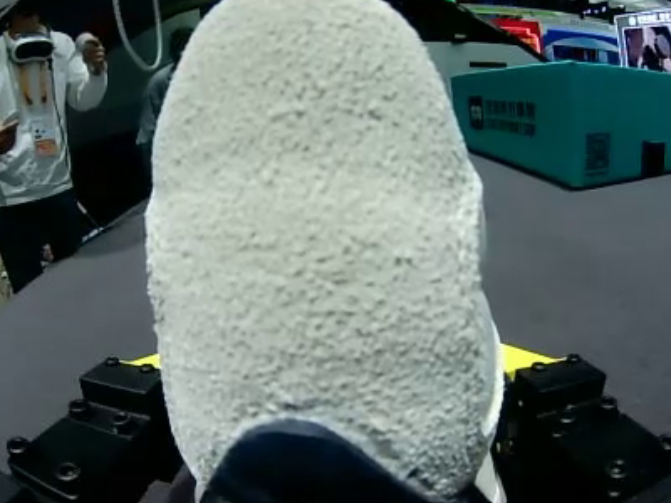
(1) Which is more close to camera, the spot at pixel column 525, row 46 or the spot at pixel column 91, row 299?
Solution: The spot at pixel column 91, row 299 is in front.
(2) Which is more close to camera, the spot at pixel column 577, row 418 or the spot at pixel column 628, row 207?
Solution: The spot at pixel column 577, row 418 is in front.
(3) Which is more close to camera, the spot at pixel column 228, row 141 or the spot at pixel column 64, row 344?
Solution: The spot at pixel column 228, row 141 is in front.
